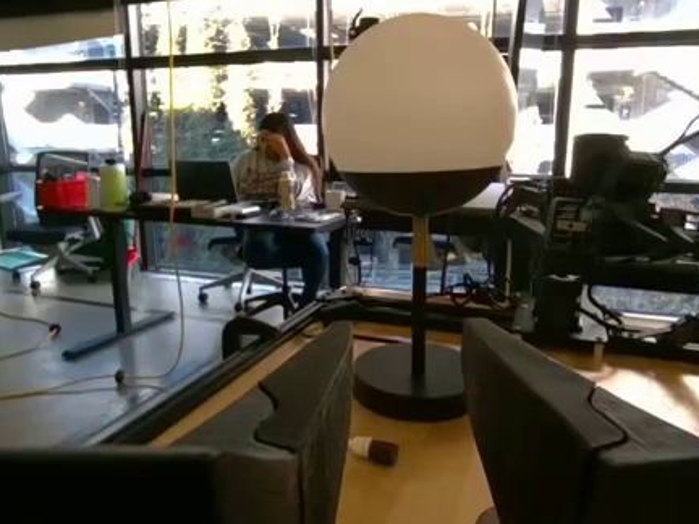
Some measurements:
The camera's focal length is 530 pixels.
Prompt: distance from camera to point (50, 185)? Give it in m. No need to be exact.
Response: Around 2.77 meters

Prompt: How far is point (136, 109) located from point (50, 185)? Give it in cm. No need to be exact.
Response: Around 143 centimeters

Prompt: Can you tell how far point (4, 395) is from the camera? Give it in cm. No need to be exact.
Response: Around 257 centimeters

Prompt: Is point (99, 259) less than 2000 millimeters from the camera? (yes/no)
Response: No

